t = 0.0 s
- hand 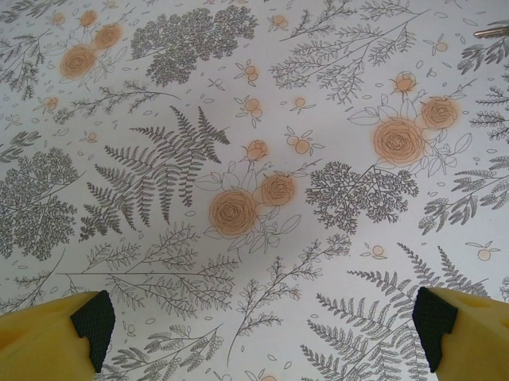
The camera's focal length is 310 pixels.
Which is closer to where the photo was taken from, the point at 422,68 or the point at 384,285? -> The point at 384,285 is nearer the lens.
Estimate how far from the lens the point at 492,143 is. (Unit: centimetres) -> Looks like 24.1cm.
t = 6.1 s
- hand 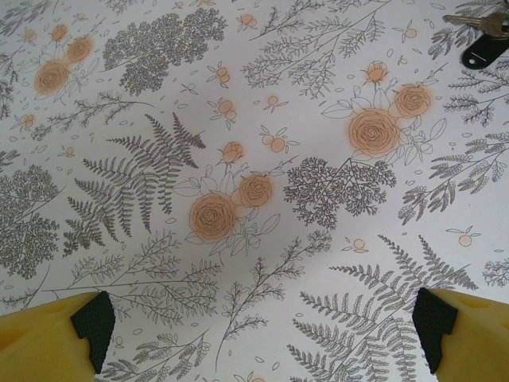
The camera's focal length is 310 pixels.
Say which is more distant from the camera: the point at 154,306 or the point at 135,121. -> The point at 135,121, it's more distant.
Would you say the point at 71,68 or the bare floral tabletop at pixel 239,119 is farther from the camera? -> The point at 71,68, by depth.
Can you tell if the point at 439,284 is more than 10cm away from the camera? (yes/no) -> yes
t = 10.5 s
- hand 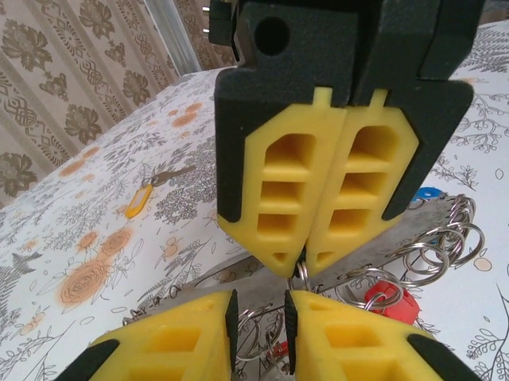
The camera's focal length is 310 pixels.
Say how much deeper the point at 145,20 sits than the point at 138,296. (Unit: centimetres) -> by 42.2cm
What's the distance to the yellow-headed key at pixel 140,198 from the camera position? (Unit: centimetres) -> Maybe 32.5cm.
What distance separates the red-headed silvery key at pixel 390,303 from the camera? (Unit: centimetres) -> 13.2cm.
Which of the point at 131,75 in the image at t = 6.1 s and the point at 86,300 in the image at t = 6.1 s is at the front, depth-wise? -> The point at 86,300 in the image at t = 6.1 s is nearer.
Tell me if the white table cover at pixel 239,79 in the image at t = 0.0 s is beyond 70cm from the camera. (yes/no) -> no
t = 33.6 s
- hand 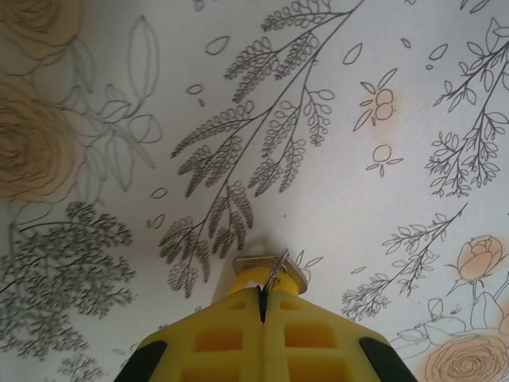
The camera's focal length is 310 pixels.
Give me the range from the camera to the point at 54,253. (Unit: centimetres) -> Around 10.8cm.
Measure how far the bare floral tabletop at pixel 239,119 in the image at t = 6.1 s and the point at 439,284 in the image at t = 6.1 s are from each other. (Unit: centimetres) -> approx 20.1cm
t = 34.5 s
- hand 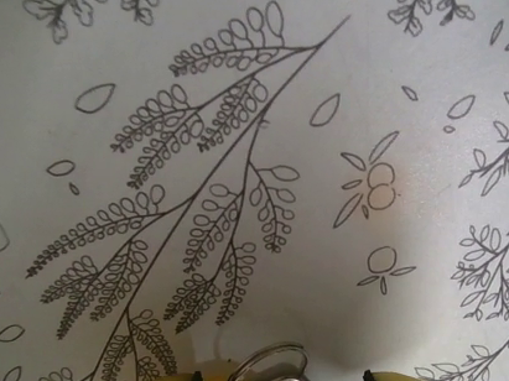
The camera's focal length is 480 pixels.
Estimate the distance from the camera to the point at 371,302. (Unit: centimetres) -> Roughly 9.3cm from the viewpoint.
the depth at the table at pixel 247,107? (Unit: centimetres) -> It's 8.0cm away.
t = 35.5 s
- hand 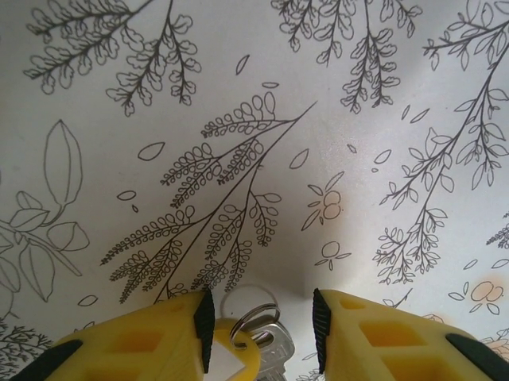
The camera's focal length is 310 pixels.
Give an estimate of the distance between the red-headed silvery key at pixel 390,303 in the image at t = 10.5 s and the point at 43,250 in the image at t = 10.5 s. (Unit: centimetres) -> I'd say 32.5cm.
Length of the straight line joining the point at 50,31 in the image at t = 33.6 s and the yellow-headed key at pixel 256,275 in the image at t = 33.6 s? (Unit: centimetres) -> That's roughly 9.2cm.
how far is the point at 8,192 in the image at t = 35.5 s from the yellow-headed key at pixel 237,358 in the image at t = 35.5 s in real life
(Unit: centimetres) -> My estimate is 8.3cm.
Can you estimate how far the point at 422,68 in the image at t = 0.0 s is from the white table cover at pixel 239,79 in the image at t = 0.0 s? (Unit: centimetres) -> I get 16.2cm.
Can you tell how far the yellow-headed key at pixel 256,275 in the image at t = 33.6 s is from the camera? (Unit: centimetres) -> 10.5cm from the camera.
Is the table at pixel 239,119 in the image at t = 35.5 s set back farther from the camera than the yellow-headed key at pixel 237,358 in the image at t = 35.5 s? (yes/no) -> no
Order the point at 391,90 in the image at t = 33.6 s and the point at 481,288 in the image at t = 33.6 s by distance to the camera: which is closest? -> Going with the point at 391,90 in the image at t = 33.6 s.
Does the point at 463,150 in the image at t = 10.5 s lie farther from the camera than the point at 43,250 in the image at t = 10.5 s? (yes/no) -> no
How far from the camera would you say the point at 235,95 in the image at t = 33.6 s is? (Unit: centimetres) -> Roughly 8.8cm from the viewpoint.
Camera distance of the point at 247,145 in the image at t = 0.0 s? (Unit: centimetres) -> That's 27.0cm.
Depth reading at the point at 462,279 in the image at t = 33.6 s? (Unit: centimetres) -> It's roughly 11.5cm from the lens.
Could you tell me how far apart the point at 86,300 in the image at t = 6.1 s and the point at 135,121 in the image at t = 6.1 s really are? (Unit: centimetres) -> ~24.0cm
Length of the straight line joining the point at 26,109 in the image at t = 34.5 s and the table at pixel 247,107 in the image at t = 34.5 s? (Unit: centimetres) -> My estimate is 3.5cm.
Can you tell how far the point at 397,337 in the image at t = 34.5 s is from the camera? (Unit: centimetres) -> About 9.6cm from the camera.
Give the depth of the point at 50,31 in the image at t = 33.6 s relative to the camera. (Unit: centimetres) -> That's 8.1cm.
